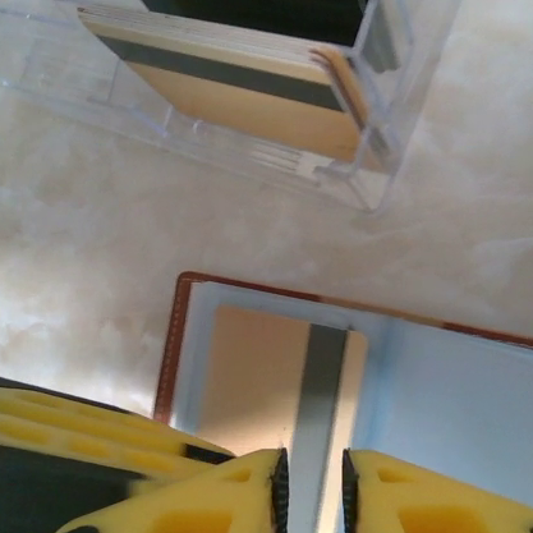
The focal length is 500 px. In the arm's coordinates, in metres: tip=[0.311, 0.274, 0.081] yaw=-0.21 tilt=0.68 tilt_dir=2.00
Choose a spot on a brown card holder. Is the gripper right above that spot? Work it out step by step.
Brown card holder: pixel (518, 399)
Spot straight below the gripper: (402, 421)
Error right in the image ≈ 0.031 m
Error up in the image ≈ 0.008 m
Image right, in the arm's axes = (cos(yaw), sin(yaw)) = (cos(-0.21), sin(-0.21)) = (0.978, -0.208)
Image up, in the arm's axes = (-sin(yaw), cos(yaw)) = (0.208, 0.978)
Move = error right × image right + error up × image up = 0.031 × (0.978, -0.208) + 0.008 × (0.208, 0.978) = (0.032, 0.001) m
Goal = tip + move = (0.311, 0.274) + (0.032, 0.001) = (0.343, 0.275) m
Length of the move = √(0.032² + 0.001²) = 0.032 m
Lined up (within 0.02 m)? 0.032 ≥ 0.02, so no
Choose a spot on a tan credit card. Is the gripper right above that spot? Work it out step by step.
Tan credit card: pixel (251, 381)
Spot straight below the gripper: (402, 421)
Error right in the image ≈ -0.050 m
Error up in the image ≈ 0.010 m
Image right, in the arm's axes = (cos(yaw), sin(yaw)) = (cos(-0.21), sin(-0.21)) = (0.978, -0.208)
Image up, in the arm's axes = (-sin(yaw), cos(yaw)) = (0.208, 0.978)
Move = error right × image right + error up × image up = -0.050 × (0.978, -0.208) + 0.010 × (0.208, 0.978) = (-0.047, 0.020) m
Goal = tip + move = (0.311, 0.274) + (-0.047, 0.020) = (0.264, 0.294) m
Length of the move = √((-0.047)² + 0.020²) = 0.051 m
Lined up (within 0.02 m)? 0.051 ≥ 0.02, so no
